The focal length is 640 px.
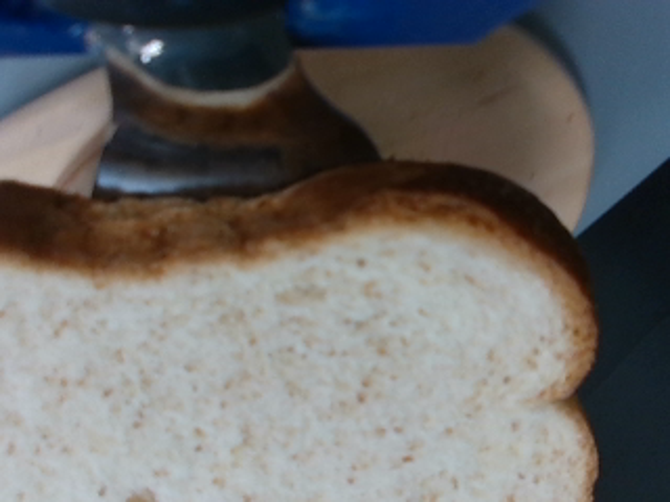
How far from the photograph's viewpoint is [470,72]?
0.14m

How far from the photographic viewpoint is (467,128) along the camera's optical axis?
15.3 centimetres

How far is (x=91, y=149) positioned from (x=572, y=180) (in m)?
0.12

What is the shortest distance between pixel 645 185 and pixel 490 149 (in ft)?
0.24

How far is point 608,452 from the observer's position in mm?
329

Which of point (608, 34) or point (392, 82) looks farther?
point (608, 34)

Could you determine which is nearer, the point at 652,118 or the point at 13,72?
the point at 13,72

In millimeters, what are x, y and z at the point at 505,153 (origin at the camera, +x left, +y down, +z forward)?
(-40, -23, 159)

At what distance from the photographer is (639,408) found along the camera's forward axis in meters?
0.32

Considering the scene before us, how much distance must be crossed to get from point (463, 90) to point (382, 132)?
2.1cm

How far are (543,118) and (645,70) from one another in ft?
0.13

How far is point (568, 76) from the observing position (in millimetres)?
169

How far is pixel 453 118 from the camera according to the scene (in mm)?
150

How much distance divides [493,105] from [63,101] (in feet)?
0.32

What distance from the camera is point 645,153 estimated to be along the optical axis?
0.19 m

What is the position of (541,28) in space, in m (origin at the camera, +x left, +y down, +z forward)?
(-0.048, -0.054, 0.159)

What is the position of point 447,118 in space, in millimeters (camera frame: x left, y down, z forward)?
(-24, -30, 150)

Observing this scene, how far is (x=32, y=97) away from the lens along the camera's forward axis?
15.1cm

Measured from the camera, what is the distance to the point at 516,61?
0.473 ft

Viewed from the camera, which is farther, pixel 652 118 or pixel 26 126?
pixel 652 118
